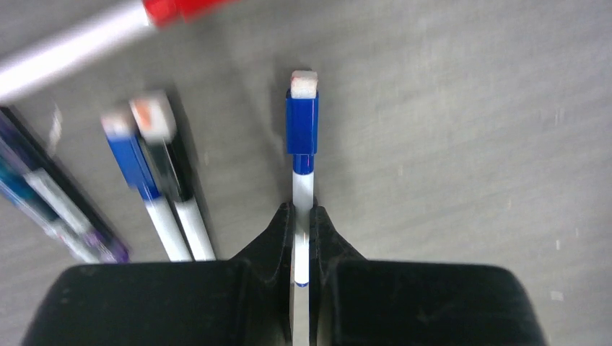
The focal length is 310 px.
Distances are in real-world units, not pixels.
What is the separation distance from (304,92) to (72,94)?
0.291 ft

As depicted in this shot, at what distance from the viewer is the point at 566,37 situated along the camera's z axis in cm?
11.8

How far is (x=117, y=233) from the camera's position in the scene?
15.3 centimetres

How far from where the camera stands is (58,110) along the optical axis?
120 millimetres

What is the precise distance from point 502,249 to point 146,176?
0.188m

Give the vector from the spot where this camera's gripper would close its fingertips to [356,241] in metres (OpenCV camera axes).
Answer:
(0.030, 0.018, 0.017)

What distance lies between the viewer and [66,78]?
0.375 ft

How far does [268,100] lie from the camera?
0.406 ft

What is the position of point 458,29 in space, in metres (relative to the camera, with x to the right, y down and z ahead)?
(0.057, -0.054, 0.114)

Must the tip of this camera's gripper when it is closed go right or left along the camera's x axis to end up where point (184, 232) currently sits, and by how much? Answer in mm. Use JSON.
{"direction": "left", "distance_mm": 57}

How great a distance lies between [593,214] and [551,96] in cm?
8.4

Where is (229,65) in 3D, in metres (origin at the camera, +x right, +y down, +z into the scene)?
(-0.029, -0.041, 0.116)

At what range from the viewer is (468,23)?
11.3 cm

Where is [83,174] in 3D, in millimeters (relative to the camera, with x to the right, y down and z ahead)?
(-97, 0, 135)

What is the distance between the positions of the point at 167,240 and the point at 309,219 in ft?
0.241

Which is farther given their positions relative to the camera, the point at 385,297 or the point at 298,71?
the point at 298,71

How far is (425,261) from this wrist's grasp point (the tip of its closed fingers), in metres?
0.088

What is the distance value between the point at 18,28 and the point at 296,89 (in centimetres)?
9.6

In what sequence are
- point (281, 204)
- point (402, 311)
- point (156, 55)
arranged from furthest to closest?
1. point (281, 204)
2. point (156, 55)
3. point (402, 311)

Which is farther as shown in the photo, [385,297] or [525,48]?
[525,48]

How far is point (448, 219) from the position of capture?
0.162m

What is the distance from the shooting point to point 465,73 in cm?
12.3

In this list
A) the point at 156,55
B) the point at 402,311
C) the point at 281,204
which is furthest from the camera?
the point at 281,204

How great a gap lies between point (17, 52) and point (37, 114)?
23 mm

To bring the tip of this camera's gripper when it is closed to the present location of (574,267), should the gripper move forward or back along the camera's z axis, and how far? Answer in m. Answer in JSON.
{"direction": "forward", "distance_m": 0.040}

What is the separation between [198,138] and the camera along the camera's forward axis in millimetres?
130

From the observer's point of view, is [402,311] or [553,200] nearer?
[402,311]
